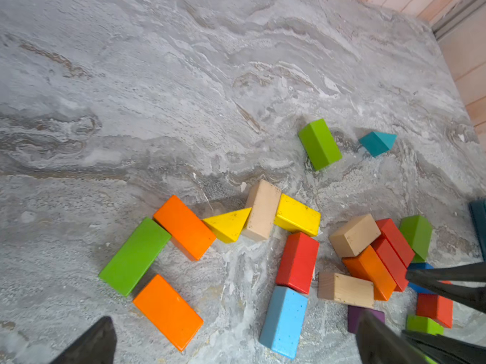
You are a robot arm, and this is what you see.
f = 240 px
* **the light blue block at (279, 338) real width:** 3.7 centimetres
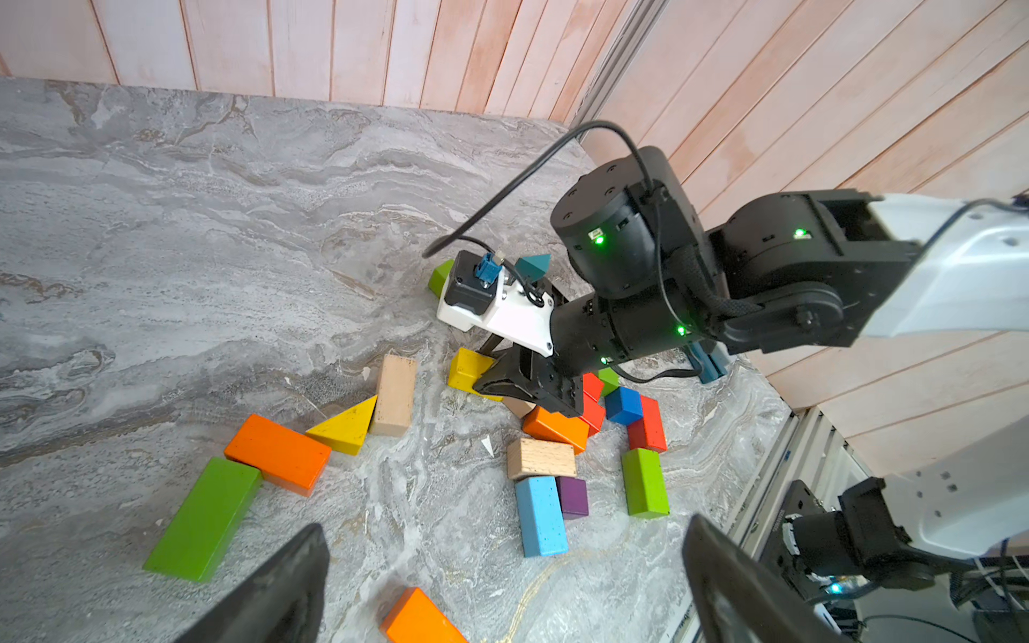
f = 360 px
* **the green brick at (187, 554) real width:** 3.5 centimetres
